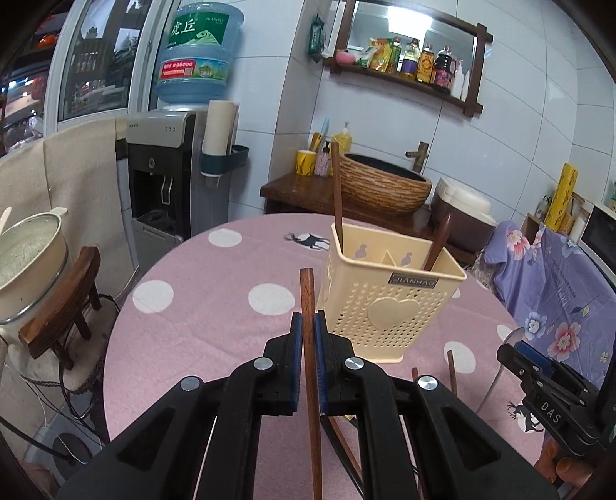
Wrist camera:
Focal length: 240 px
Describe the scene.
A cream perforated holder and several chopsticks are on a table with a pink, white-dotted cover, with black gripper jaws in the foreground. Behind the table are a water dispenser, a basin with a woven look and a mirror with a shelf of bottles. A purple floral cloth hangs on the right.

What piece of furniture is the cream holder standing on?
Table

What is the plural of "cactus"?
Cacti or cactuses

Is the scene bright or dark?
Bright

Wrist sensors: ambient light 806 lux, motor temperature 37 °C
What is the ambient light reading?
The ambient light reading is 806 lux.

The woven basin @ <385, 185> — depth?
Estimated at 27.2 inches.

